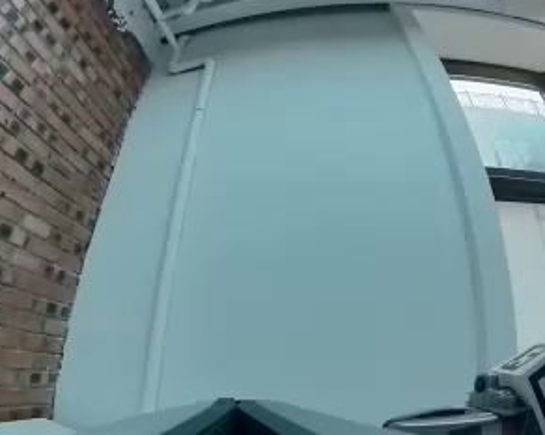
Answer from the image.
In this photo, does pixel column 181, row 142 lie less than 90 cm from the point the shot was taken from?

no

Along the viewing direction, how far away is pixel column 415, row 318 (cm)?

67.0

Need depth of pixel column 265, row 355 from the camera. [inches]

26.7

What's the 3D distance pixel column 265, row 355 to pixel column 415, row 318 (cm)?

40.2

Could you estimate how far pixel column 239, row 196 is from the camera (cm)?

92.5

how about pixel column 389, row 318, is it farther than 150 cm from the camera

no

